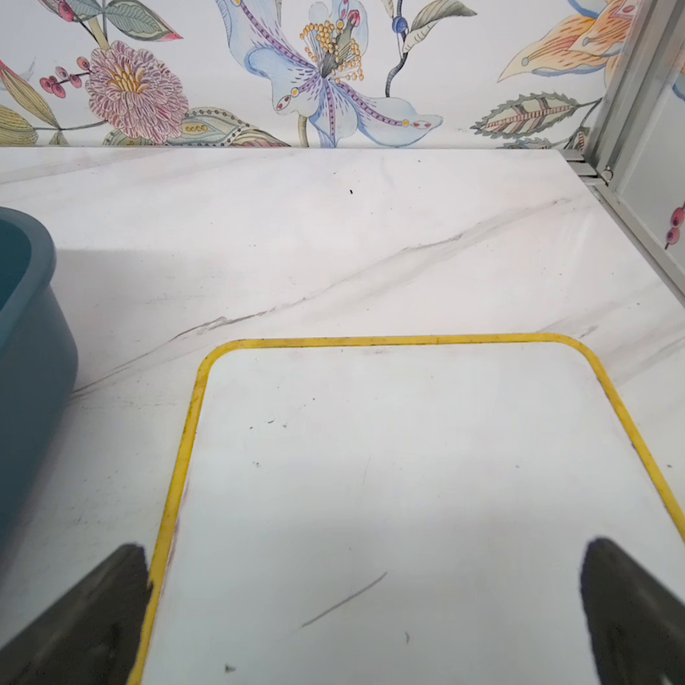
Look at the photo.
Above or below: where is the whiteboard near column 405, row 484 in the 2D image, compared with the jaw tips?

above

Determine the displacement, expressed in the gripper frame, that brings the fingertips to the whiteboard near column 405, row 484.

0.019 metres to the right / 0.057 metres down / 0.085 metres forward

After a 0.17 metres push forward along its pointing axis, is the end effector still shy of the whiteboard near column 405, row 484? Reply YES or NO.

NO

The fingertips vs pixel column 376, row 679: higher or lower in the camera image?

higher

